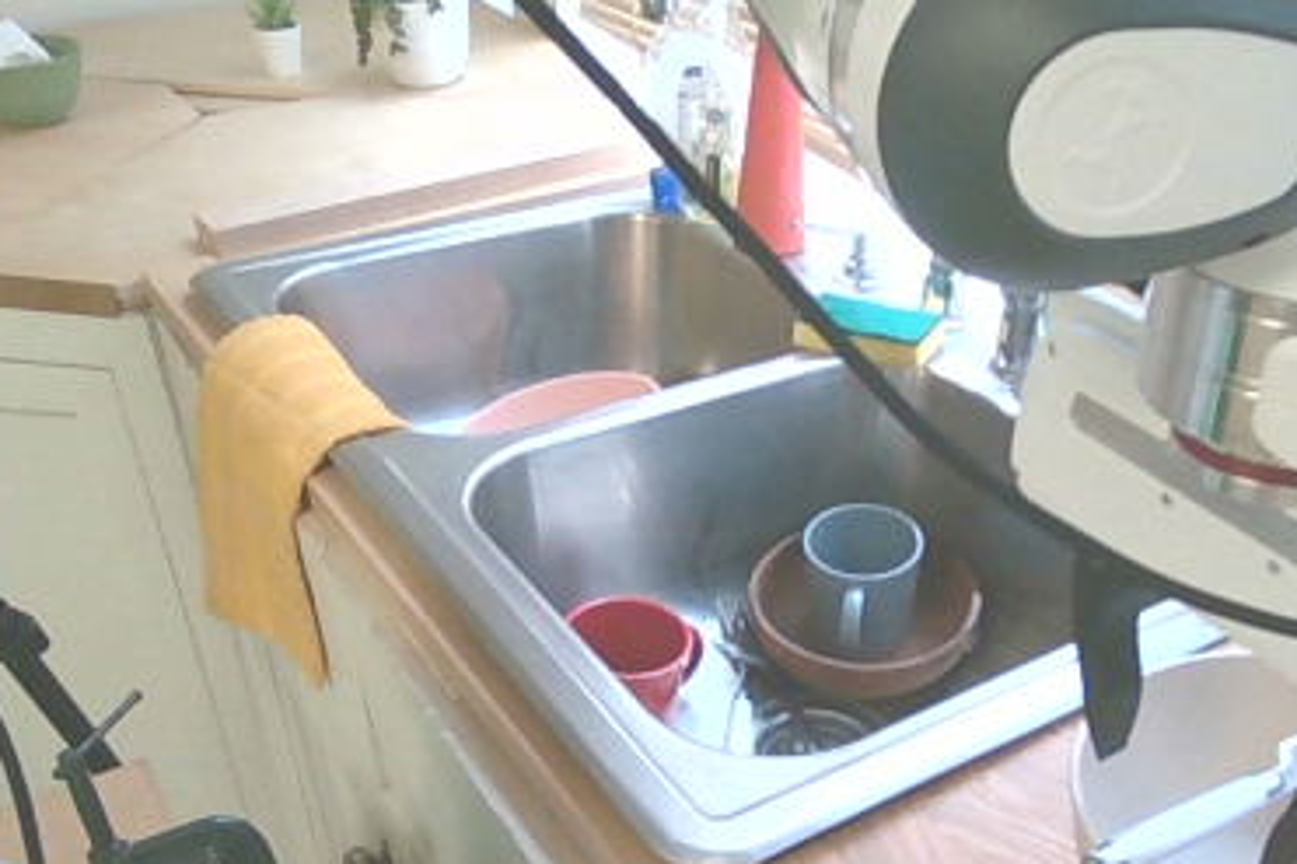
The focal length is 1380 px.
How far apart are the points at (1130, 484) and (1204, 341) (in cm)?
8.9
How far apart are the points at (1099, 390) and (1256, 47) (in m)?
0.18
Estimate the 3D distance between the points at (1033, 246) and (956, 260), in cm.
2.1
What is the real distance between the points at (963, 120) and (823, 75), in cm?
7.7
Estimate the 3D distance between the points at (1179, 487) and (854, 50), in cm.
18.3
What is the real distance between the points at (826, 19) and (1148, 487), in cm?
18.5
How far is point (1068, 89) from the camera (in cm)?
29.1
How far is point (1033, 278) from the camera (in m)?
0.33
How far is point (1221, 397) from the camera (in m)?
0.38
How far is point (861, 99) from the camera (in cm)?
32.4
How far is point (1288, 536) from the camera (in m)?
0.41
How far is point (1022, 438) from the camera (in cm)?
50.0
